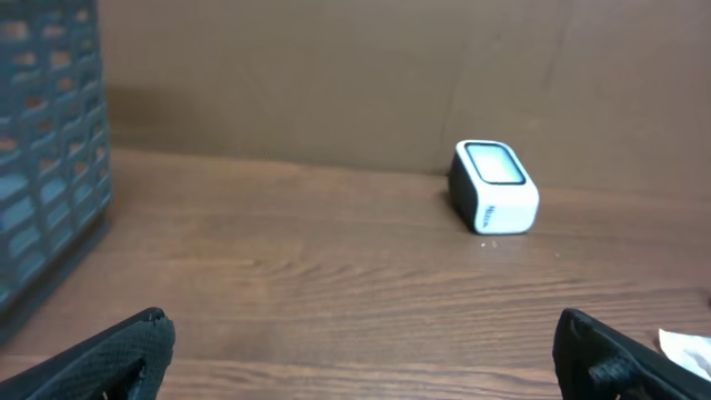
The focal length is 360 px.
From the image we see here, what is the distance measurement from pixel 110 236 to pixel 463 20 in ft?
1.756

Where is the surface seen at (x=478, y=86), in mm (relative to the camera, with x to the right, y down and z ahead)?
(189, -180, 564)

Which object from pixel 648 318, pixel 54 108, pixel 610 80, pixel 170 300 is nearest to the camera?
pixel 54 108

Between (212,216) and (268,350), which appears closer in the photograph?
(268,350)

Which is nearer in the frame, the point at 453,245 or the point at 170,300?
the point at 170,300

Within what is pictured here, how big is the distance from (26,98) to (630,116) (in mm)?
765

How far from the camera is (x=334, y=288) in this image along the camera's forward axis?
36.0 centimetres

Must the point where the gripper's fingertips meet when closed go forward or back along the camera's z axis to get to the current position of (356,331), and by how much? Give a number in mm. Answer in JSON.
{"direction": "forward", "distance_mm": 220}

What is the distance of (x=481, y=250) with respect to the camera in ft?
1.457

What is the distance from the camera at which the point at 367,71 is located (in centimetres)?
55.2

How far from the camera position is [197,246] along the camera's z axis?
1.288 ft

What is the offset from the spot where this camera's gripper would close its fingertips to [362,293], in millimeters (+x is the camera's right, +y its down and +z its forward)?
(6, 58, 261)

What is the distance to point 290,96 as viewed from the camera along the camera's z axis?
22.41 inches

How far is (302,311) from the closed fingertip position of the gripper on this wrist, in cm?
24.7

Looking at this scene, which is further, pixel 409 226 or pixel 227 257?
pixel 409 226

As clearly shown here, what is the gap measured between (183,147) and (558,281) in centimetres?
58.7

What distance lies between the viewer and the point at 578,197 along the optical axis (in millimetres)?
610

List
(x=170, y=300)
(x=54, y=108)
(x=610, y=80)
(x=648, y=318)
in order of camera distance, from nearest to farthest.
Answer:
(x=54, y=108) < (x=170, y=300) < (x=648, y=318) < (x=610, y=80)

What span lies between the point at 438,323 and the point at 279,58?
43.5 cm

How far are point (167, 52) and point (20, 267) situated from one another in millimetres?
388

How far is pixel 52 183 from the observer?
0.283 metres

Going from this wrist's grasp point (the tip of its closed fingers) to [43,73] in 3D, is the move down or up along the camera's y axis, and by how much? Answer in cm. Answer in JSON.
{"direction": "up", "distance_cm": 12.4}

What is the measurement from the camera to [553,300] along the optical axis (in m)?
0.378

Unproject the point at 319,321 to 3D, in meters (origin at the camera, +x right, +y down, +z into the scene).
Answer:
(-0.034, 0.107, 0.321)

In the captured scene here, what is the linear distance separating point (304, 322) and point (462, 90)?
0.431 metres

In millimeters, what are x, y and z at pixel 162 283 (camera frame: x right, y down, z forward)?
(-184, 79, 339)

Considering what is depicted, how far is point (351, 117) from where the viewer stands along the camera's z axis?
1.923 ft
